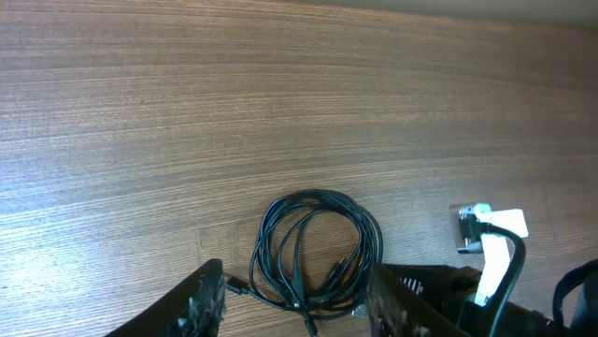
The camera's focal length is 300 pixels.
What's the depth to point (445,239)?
37.6 cm

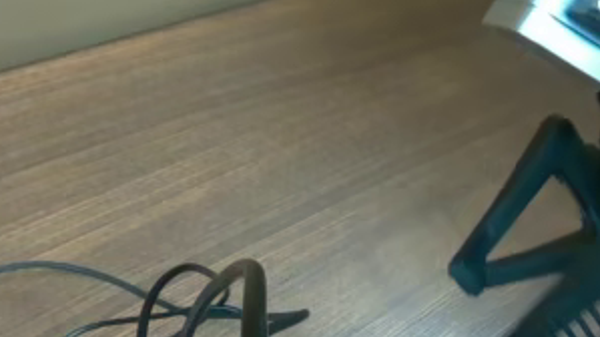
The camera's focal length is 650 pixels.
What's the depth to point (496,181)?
65.7 cm

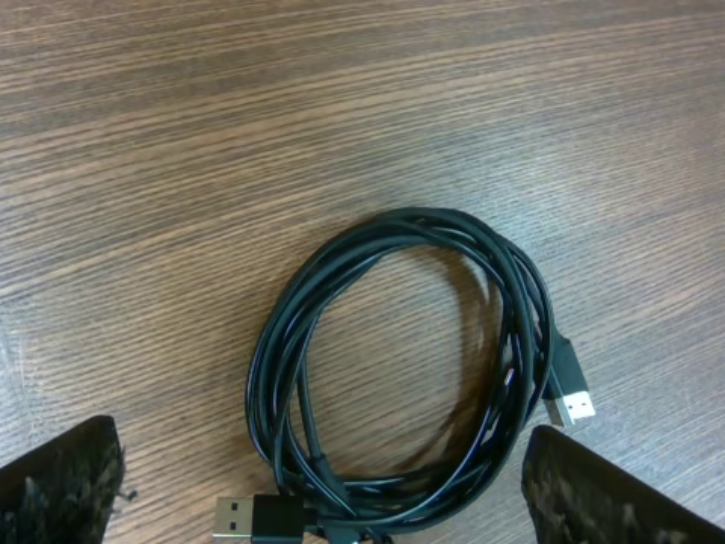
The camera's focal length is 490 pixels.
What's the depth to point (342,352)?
19.4 cm

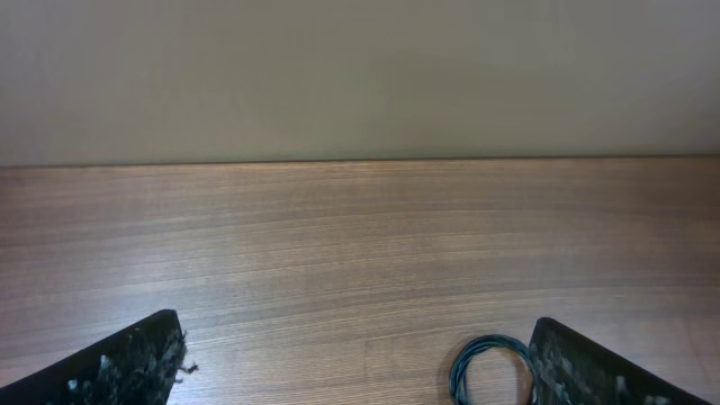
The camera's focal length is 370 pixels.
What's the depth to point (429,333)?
49.4 cm

